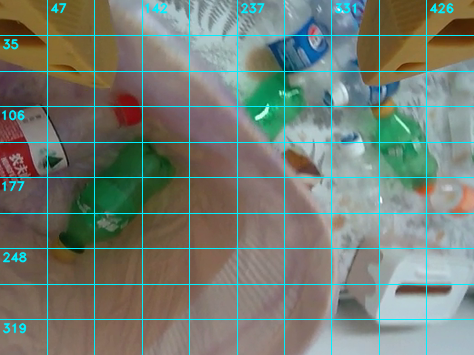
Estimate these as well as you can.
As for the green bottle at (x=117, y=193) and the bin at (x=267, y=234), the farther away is the green bottle.
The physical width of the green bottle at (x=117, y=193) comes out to 5.9 centimeters.
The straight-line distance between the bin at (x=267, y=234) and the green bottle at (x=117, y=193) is 20.3 centimeters.
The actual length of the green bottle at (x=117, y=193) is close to 14.4 centimeters.
